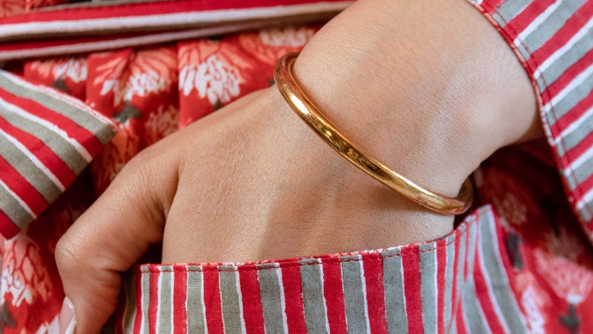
Can u tell how long the gold bangle bracelet is
I need it in metres. Leave out the unit.
0.063
